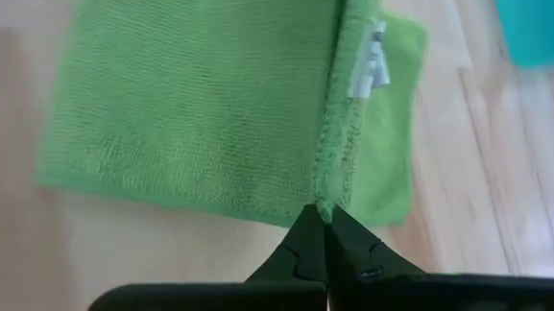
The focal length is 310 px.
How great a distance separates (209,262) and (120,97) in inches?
3.85

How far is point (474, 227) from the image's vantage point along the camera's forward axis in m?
0.237

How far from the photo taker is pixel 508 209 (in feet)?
0.831

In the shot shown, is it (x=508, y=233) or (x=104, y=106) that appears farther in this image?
(x=508, y=233)

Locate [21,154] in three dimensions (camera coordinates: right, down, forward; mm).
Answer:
(-117, -1, 144)

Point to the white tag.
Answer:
(366, 67)

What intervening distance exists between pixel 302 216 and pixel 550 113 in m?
0.328

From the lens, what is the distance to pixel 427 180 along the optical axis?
0.227m

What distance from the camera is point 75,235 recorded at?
0.147 metres

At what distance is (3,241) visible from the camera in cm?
13.7

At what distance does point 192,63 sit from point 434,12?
0.666 ft

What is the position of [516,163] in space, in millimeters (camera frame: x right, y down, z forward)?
(209, 7, 264)

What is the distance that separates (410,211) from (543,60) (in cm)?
21.5

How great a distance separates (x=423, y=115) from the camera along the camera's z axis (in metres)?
0.234

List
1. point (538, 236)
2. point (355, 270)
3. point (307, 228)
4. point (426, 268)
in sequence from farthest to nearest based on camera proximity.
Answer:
point (538, 236) > point (426, 268) > point (307, 228) > point (355, 270)

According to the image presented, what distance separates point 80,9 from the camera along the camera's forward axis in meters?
0.161

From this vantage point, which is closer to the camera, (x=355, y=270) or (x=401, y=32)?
(x=355, y=270)

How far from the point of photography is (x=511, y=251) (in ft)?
0.814
